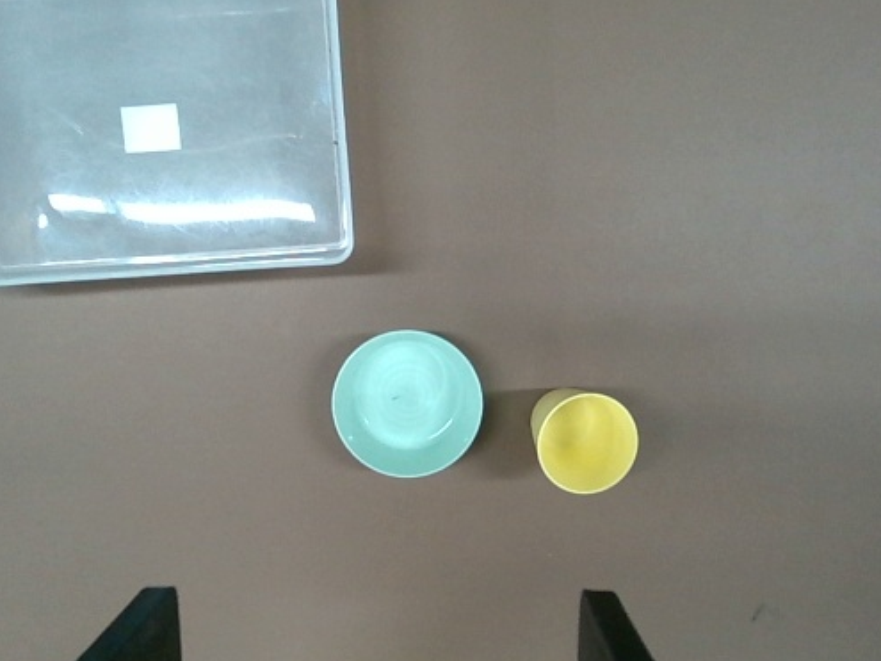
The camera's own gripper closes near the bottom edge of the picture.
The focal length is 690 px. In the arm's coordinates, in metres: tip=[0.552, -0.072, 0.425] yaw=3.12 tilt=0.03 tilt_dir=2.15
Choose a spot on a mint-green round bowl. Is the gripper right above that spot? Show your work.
Mint-green round bowl: pixel (406, 391)
Where the gripper would land: (402, 388)
Offset right in the image ≈ 0.003 m
Offset up in the image ≈ -0.003 m
Image right, in the arm's axes = (cos(yaw), sin(yaw)) = (cos(3.12), sin(3.12)) = (-1.000, 0.022)
Image up, in the arm's axes = (-sin(yaw), cos(yaw)) = (-0.022, -1.000)
Move = offset right × image right + offset up × image up = 0.003 × (-1.000, 0.022) + (-0.003) × (-0.022, -1.000) = (-0.003, 0.003) m
New position = tip + move = (0.552, -0.072) + (-0.003, 0.003) = (0.549, -0.069) m
Length of the move = √((-0.003)² + 0.003²) = 0.004 m
Lined up (within 0.02 m)? 0.004 < 0.02, so yes
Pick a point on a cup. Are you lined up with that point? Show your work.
Cup: pixel (584, 430)
Where the gripper would land: (402, 388)
Offset right in the image ≈ 0.153 m
Offset up in the image ≈ -0.039 m
Image right, in the arm's axes = (cos(yaw), sin(yaw)) = (cos(3.12), sin(3.12)) = (-1.000, 0.022)
Image up, in the arm's axes = (-sin(yaw), cos(yaw)) = (-0.022, -1.000)
Move = offset right × image right + offset up × image up = 0.153 × (-1.000, 0.022) + (-0.039) × (-0.022, -1.000) = (-0.152, 0.042) m
New position = tip + move = (0.552, -0.072) + (-0.152, 0.042) = (0.400, -0.030) m
Length of the move = √((-0.152)² + 0.042²) = 0.158 m
Lined up (within 0.02 m)? 0.158 ≥ 0.02, so no
